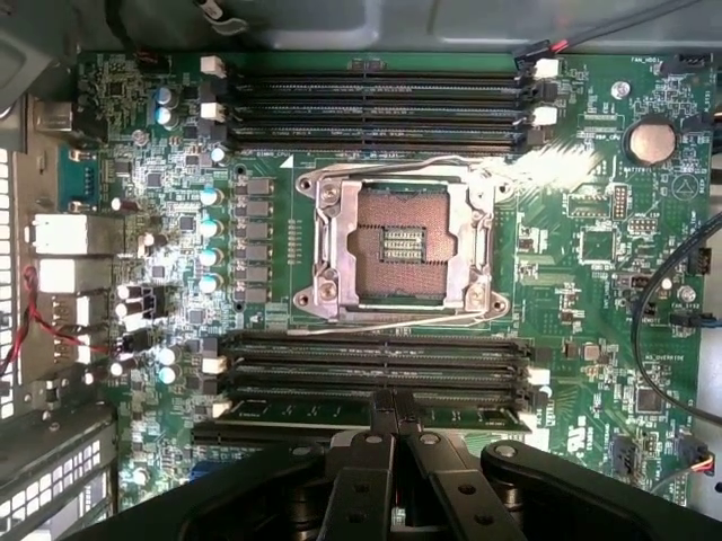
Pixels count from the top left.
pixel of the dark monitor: Dark monitor not found.
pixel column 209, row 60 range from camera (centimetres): 19
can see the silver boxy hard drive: False.
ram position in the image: column 339, row 414
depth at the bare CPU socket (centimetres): 21
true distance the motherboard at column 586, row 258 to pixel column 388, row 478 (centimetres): 16
